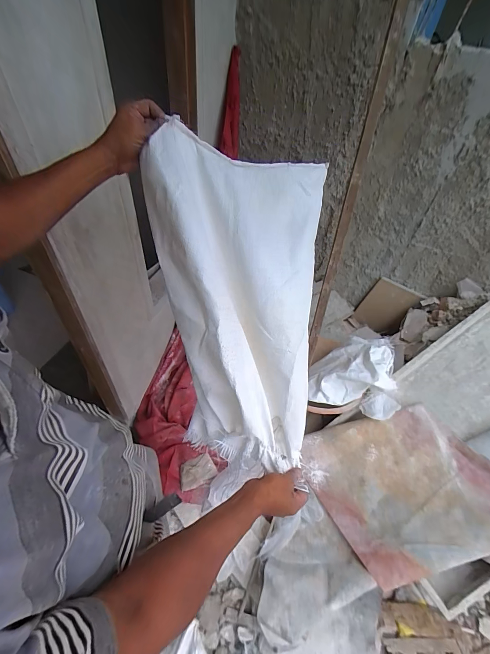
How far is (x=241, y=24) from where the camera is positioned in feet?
4.089

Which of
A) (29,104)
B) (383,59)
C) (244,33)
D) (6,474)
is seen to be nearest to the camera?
(6,474)

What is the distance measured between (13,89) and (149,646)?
0.813 metres

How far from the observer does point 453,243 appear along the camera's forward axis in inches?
49.61

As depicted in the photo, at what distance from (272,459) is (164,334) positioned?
0.901m

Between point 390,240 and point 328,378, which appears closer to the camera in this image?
point 328,378

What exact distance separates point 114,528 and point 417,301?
148.1 cm

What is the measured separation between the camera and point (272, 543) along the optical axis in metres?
1.041

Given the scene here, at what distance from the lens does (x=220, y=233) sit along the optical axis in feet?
1.742

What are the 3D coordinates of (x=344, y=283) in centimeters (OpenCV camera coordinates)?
(50.3, -22.0, 154.3)

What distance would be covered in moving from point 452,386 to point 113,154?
1338 millimetres

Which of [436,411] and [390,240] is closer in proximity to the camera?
[436,411]

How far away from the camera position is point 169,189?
49.5 centimetres

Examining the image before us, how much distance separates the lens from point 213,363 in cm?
53.2

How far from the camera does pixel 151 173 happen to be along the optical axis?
51.1 cm

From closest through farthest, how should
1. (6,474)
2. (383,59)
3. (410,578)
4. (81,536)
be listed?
1. (6,474)
2. (81,536)
3. (383,59)
4. (410,578)

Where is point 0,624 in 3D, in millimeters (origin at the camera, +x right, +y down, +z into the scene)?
(-139, 169, 174)

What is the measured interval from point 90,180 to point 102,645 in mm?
555

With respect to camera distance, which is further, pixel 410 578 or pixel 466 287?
pixel 466 287

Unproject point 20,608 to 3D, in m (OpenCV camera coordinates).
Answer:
(-0.139, 0.175, 0.190)

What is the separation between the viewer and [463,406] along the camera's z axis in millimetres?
1144

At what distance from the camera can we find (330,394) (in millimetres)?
1134

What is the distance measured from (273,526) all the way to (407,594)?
0.501 meters
